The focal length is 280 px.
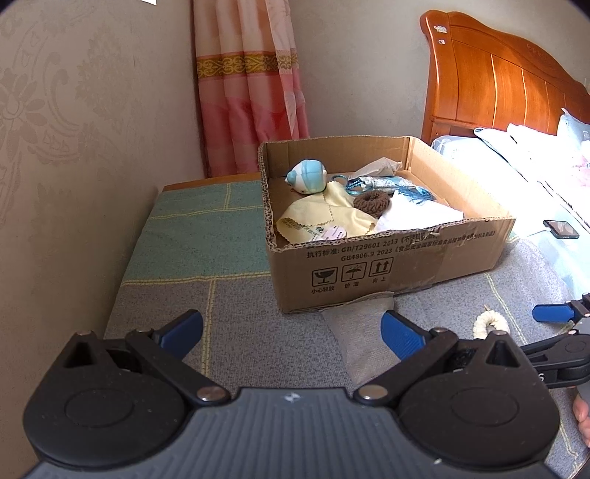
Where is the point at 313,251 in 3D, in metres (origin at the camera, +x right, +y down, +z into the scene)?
(0.015, 0.003, 0.193)

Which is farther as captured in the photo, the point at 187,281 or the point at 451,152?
the point at 451,152

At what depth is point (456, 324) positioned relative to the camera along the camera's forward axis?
21.9 cm

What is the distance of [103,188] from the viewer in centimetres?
26.5

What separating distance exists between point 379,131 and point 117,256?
48.90 inches

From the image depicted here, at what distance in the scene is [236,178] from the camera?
1.460ft

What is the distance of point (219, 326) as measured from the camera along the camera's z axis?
23.1 centimetres

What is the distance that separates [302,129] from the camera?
3.023 feet

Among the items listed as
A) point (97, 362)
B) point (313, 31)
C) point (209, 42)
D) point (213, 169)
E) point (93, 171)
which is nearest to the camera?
point (97, 362)

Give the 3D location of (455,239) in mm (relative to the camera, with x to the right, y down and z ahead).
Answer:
(144, -7, 212)

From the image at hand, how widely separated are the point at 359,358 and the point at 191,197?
0.339 metres

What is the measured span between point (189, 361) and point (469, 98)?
136.3 cm

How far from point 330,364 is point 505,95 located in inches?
58.59

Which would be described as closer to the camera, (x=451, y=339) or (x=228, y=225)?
(x=451, y=339)

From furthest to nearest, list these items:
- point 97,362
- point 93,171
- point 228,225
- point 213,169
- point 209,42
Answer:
point 213,169
point 209,42
point 228,225
point 93,171
point 97,362

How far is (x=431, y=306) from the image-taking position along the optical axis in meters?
0.238

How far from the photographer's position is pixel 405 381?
62 mm

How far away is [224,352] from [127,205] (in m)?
0.253

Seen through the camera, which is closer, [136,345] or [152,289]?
[136,345]

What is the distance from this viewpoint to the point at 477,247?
22.6 cm

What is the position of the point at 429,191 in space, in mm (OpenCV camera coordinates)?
(206, -85, 371)

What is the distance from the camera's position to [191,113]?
25.53 inches

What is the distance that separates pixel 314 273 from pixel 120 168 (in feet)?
0.964
